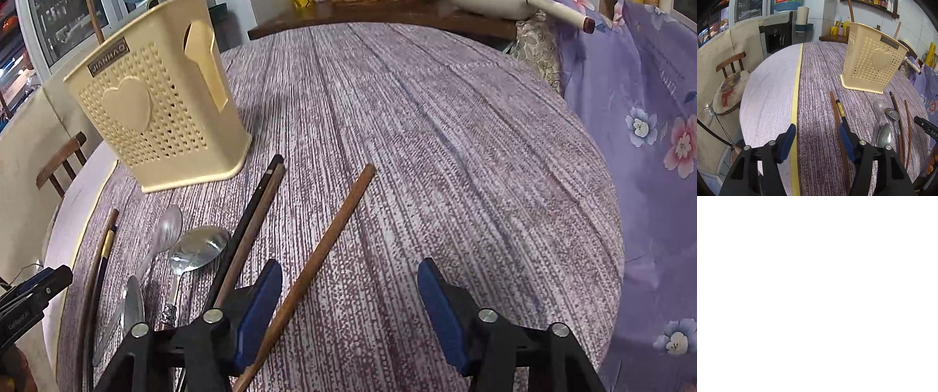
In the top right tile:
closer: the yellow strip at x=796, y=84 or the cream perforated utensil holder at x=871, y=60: the cream perforated utensil holder
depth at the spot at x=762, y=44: 66.0 cm
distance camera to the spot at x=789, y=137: 8.9 cm
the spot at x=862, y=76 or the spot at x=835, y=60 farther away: the spot at x=835, y=60
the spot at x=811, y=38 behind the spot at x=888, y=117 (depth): 60.6 cm
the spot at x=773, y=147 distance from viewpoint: 6.7 cm
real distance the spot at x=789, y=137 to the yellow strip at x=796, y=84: 14.7 cm
